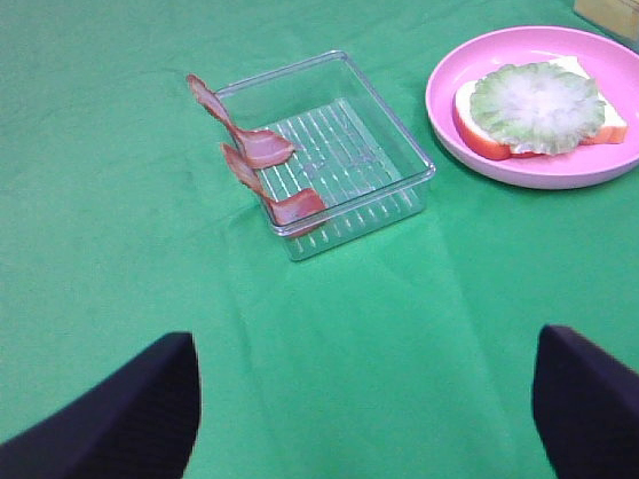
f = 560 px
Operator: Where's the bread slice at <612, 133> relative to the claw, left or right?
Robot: right
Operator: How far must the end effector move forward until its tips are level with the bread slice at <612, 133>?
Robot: 14.9 inches
